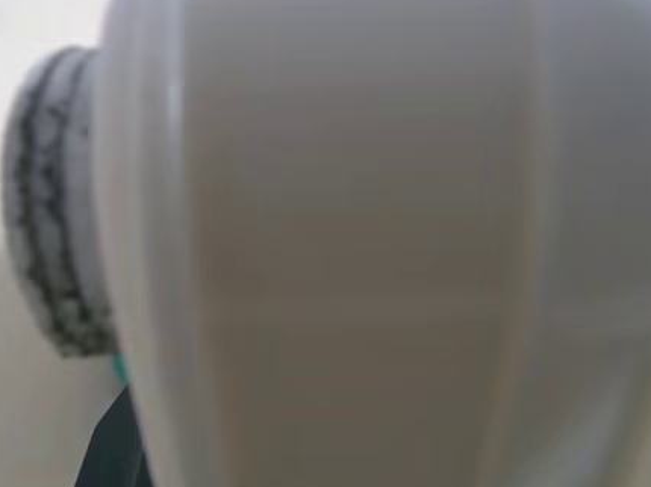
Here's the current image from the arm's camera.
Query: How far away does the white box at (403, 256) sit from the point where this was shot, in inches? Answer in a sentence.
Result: The distance from the camera to the white box at (403, 256) is 1.7 in.
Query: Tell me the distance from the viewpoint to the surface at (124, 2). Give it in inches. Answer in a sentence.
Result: In camera coordinates, the surface at (124, 2) has a depth of 1.8 in.
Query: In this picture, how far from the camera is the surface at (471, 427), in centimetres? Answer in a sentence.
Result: Relative to the camera, the surface at (471, 427) sits at a depth of 4.8 cm.
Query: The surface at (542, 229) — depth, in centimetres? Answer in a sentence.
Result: The surface at (542, 229) is at a depth of 4.4 cm.
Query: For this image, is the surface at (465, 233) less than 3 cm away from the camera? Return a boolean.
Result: false
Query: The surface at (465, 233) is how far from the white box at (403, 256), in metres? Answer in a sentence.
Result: The actual distance between the white box at (403, 256) and the surface at (465, 233) is close to 0.005 m.
